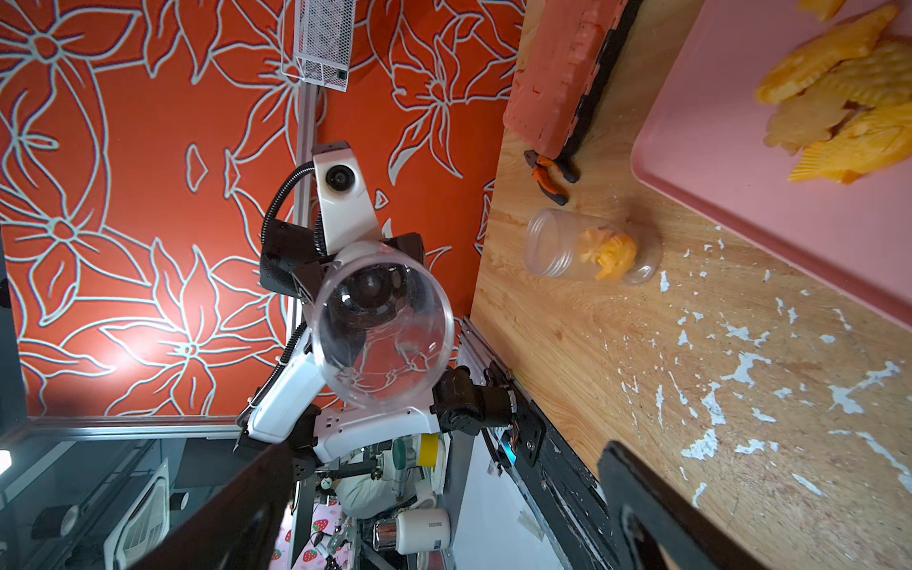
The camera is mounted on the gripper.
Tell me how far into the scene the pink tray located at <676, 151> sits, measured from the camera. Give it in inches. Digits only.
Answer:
12.5
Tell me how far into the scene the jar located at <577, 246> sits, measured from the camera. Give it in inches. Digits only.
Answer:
11.8
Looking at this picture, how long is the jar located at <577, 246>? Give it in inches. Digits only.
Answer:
5.5
